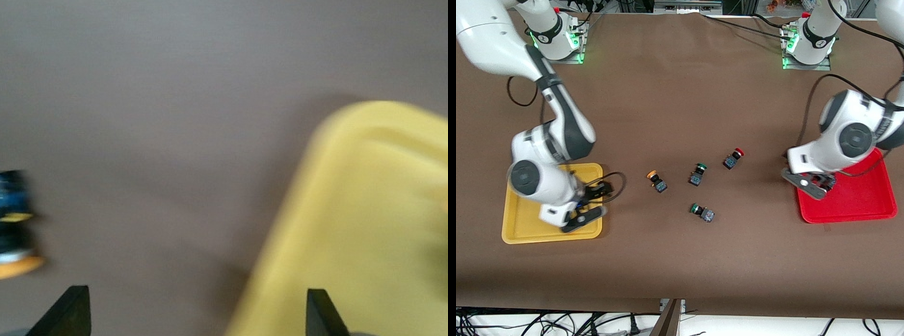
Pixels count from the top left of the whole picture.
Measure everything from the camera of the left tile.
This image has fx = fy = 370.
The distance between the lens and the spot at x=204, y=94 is 25 centimetres.
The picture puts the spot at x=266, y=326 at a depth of 27 centimetres.
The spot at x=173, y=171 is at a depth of 27 centimetres.
